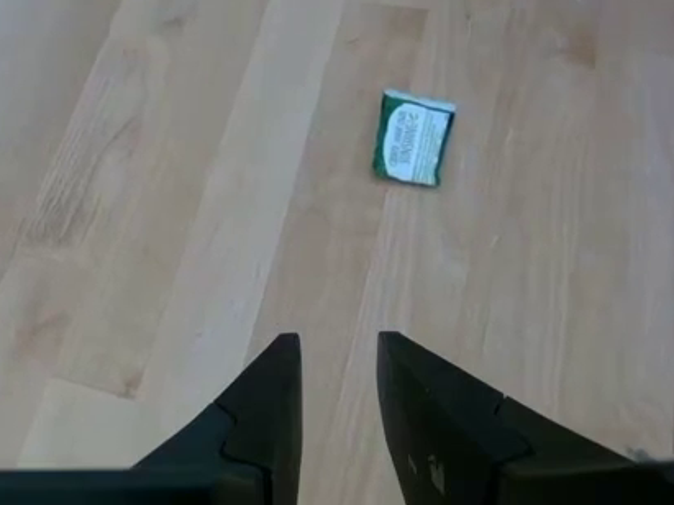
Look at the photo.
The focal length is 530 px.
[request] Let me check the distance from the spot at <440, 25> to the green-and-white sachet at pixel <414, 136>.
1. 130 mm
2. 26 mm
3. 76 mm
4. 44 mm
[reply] 3
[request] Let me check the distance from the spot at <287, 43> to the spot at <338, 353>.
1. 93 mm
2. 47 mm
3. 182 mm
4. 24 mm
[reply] 3
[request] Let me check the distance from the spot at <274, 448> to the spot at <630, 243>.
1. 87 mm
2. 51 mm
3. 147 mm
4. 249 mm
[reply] 4
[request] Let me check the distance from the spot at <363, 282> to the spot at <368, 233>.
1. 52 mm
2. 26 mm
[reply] 2
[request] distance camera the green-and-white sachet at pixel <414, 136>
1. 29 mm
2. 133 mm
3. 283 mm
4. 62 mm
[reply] 3
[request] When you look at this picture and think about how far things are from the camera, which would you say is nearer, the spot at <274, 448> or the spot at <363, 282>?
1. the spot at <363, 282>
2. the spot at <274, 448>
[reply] 2
